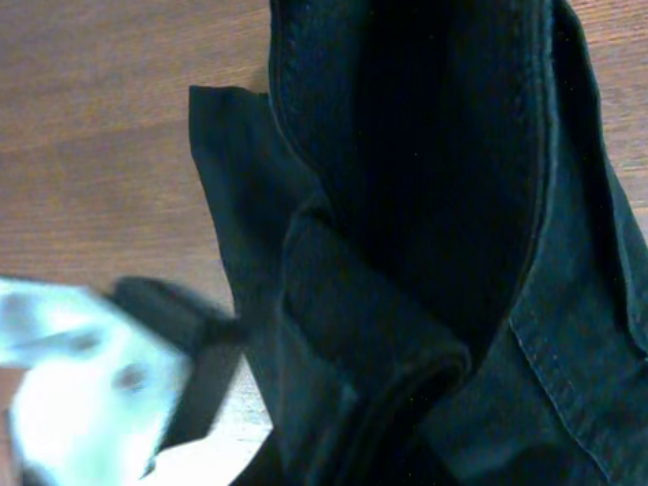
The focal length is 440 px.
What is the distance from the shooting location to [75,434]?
133mm

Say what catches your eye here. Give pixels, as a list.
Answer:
- trousers (461, 243)

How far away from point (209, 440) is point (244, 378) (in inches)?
2.55

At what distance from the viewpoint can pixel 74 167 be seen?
0.36m

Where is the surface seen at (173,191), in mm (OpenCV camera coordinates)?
(-112, -38, 337)

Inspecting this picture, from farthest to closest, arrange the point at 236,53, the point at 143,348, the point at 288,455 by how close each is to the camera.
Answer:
the point at 236,53, the point at 143,348, the point at 288,455

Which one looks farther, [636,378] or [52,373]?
[636,378]

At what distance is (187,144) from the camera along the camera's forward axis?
32.9cm

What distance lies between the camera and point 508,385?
0.849 feet

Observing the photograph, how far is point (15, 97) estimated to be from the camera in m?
0.38

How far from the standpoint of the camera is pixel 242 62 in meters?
0.31

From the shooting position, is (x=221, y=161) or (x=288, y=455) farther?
(x=221, y=161)

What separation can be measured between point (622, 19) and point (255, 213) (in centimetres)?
24.4

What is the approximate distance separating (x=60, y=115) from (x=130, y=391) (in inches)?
12.68

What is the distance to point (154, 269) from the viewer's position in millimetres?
350

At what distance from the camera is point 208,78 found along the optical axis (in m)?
0.32

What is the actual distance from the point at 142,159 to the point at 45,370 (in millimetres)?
238

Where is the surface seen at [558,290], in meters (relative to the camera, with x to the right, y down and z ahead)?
(0.138, 0.028, 0.252)
